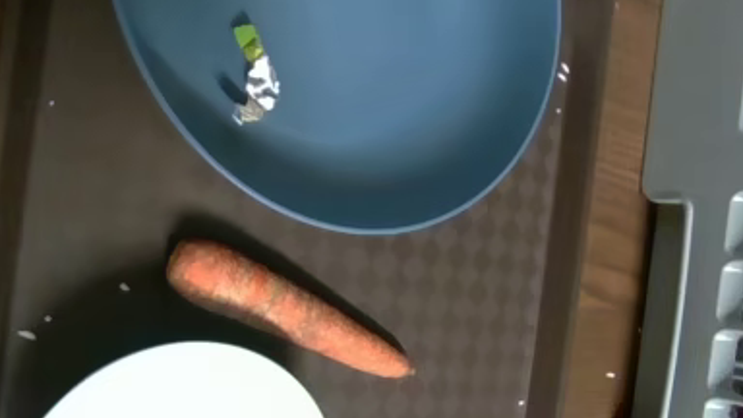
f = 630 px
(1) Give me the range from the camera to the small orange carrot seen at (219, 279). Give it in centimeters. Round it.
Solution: Approx. 25cm.
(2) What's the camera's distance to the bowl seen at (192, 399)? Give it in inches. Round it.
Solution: Approx. 10in.
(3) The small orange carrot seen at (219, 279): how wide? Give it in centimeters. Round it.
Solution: Approx. 2cm.
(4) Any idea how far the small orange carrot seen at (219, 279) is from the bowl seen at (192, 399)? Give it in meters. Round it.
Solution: Approx. 0.05m.
